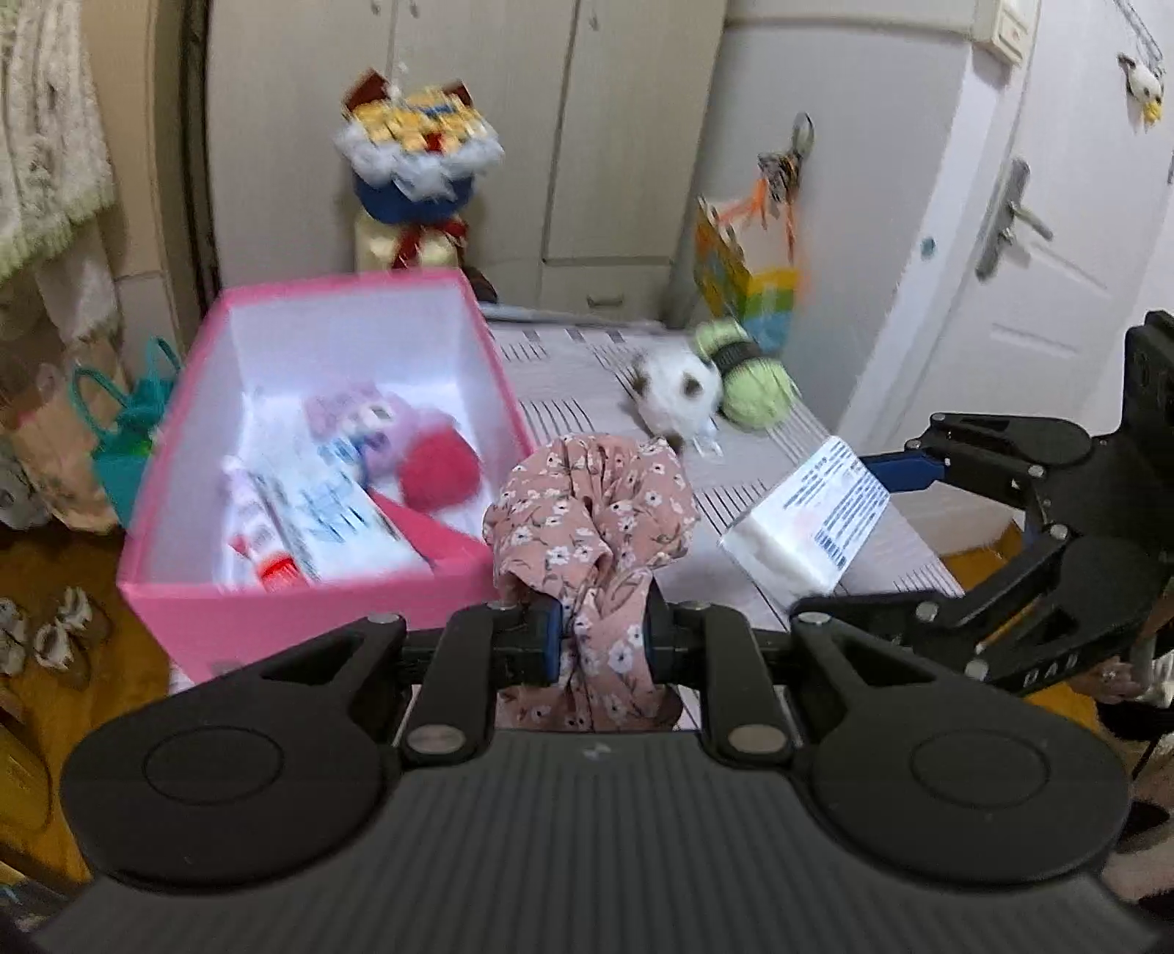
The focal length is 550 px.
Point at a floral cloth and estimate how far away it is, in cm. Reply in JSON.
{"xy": [601, 544], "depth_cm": 13.3}
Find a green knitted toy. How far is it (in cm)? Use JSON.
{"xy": [760, 392], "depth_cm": 49.5}
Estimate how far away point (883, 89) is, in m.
0.638
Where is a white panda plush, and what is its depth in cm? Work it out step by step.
Position in the image: (679, 385)
Opposite edges: (657, 350), (700, 437)
Size in the image = sqrt((700 - 657)**2 + (437 - 350)**2) = 97 px
Physical size ~ 8.4 cm
Distance = focal length * physical size / size in the image = 550 * 8.4 / 97 = 47.6 cm
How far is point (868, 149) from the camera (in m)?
0.705
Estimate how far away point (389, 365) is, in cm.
44.5
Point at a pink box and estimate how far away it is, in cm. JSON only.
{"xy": [409, 332], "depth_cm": 43.2}
